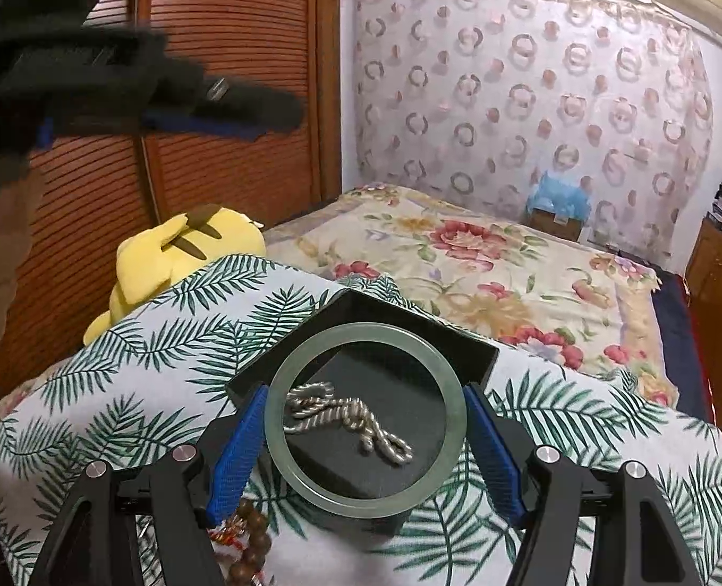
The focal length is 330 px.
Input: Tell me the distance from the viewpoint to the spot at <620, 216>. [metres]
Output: Approx. 1.438 metres.
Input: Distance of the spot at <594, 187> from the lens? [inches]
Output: Approx. 58.5 inches.
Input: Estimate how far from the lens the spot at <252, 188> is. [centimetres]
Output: Approx. 105.3 centimetres.
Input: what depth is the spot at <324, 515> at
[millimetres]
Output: Approx. 167 millimetres.
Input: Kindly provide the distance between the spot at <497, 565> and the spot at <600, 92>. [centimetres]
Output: Approx. 207.7 centimetres.
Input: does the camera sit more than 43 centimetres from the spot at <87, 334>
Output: Yes.
